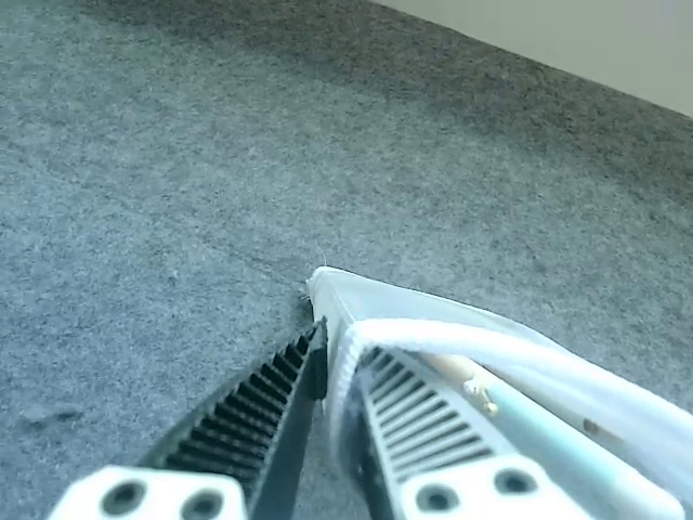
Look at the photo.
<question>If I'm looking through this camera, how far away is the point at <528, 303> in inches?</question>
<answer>12.5 in.</answer>
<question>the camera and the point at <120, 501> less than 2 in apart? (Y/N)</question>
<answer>N</answer>
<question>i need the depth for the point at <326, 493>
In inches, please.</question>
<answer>About 10.0 in from the camera.</answer>
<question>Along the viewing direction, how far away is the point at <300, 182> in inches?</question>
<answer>Its depth is about 13.8 in.</answer>
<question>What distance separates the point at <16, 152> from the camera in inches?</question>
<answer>Somewhere near 13.5 in.</answer>
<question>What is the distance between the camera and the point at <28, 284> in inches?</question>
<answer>It's 11.6 in away.</answer>
